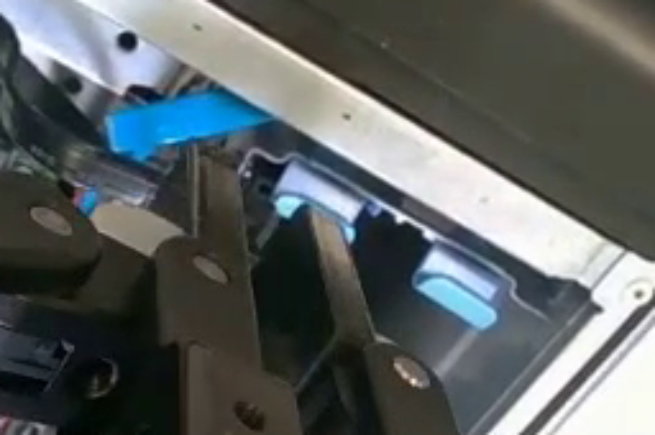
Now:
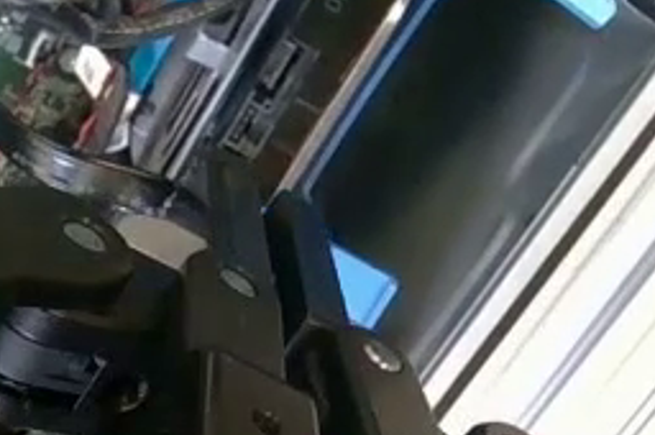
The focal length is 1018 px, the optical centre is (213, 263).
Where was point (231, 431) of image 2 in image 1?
on the gripper
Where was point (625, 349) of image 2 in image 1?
out of view
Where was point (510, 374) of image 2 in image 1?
out of view
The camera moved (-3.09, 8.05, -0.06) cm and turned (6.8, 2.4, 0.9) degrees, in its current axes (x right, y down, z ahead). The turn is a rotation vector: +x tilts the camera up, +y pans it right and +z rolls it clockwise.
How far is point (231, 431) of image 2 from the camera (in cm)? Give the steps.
Match in image 1: it moves with the camera, so can't triangulate
Depth by eye ≈ 9.1 cm
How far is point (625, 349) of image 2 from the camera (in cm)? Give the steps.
Match in image 1: out of view, so can't triangulate
Depth by eye ≈ 38.5 cm
